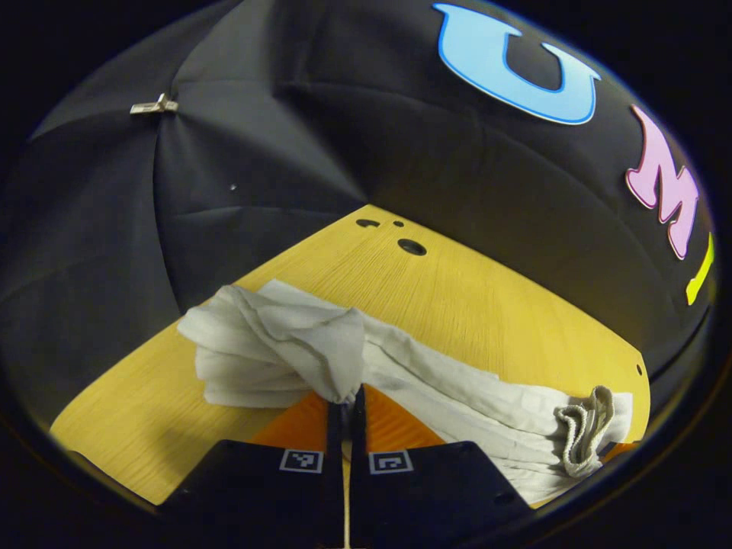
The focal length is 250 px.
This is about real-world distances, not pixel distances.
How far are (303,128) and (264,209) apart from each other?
21.7 centimetres

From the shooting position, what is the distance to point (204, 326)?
150mm

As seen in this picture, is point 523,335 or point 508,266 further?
point 508,266

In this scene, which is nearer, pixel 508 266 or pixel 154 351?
pixel 154 351

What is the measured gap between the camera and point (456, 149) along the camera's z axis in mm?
369

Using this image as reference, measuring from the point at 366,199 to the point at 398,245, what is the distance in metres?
0.203

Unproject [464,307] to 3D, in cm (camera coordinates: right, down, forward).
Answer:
(13.5, 5.0, 31.1)

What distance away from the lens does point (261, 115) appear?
14.35 inches

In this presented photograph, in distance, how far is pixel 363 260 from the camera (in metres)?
0.336

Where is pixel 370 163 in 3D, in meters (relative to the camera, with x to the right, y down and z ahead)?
(0.014, -0.264, 0.464)

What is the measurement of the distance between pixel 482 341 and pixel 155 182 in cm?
62.7

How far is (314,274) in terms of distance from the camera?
276 millimetres

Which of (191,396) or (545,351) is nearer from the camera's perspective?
(191,396)

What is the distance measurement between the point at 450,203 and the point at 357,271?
294 mm

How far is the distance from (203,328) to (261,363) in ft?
0.184

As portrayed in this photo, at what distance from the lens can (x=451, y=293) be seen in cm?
33.2

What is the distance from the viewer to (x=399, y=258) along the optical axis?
373mm

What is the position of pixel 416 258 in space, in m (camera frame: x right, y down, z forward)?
(0.083, -0.030, 0.391)

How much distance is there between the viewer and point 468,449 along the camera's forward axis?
0.062 meters

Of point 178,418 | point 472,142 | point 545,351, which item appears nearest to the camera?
point 178,418

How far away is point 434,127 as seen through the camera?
1.144ft

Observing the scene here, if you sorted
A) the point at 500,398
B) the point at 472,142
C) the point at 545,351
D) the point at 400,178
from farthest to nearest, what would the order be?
the point at 400,178 > the point at 472,142 > the point at 545,351 > the point at 500,398

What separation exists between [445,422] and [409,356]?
0.238 feet
